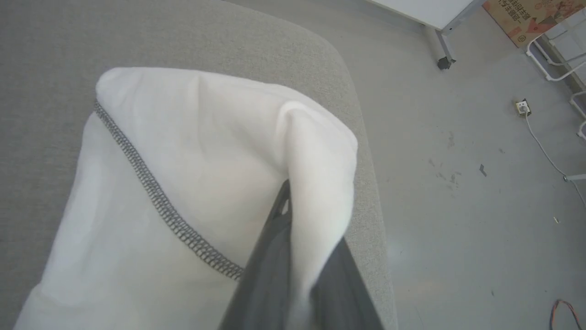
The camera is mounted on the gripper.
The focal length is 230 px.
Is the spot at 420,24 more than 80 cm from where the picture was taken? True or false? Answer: True
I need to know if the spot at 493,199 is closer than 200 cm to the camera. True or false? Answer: True
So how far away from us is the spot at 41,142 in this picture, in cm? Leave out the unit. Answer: 14.5
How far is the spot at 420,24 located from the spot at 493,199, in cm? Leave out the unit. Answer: 93.6
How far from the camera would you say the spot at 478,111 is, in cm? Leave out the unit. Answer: 108.3
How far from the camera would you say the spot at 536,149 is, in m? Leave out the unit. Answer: 1.181
